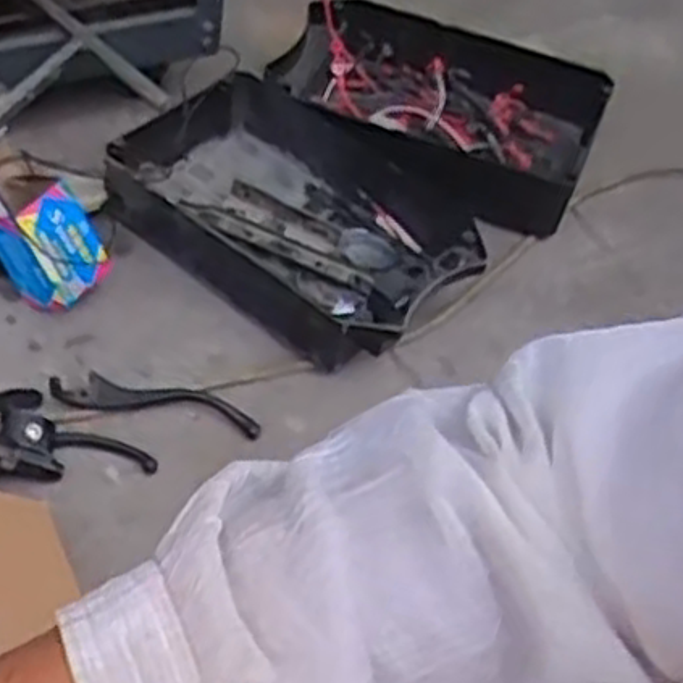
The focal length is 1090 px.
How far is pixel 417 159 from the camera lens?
3.858 ft

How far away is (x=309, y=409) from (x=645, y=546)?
0.77 meters

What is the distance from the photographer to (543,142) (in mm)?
1369

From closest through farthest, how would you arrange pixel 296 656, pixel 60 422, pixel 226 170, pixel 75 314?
pixel 296 656 < pixel 60 422 < pixel 75 314 < pixel 226 170

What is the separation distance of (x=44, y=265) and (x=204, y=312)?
17.4 centimetres

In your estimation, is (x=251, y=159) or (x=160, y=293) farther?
(x=251, y=159)

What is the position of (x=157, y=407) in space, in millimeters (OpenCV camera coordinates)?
(-171, 61, 998)

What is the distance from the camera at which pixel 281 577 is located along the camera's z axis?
0.971 ft

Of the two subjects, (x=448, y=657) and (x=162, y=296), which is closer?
(x=448, y=657)

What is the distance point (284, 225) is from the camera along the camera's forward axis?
3.867ft

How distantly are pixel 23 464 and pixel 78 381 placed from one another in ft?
0.42

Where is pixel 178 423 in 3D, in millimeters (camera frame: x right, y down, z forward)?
(-151, 76, 997)

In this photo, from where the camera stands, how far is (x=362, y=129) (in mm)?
1189

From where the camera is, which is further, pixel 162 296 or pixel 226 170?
pixel 226 170

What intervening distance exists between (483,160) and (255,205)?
0.25 meters

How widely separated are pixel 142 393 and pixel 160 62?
48.5cm

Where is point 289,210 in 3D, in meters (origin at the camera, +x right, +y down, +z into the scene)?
(-0.057, -0.142, 1.200)

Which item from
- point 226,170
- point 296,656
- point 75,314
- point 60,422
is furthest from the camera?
point 226,170

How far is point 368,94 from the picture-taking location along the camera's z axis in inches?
52.87

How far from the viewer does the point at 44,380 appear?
3.264ft

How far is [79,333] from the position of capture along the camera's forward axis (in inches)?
41.85

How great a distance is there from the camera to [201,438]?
3.275 feet
